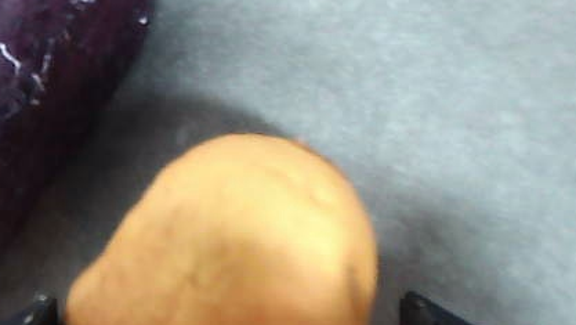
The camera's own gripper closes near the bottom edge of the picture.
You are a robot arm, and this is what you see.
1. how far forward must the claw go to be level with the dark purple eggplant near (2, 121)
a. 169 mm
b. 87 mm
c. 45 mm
c
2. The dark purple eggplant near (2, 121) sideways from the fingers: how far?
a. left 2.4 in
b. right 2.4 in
a
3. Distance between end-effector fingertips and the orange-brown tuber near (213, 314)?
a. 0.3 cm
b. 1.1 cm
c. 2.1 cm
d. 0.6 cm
c
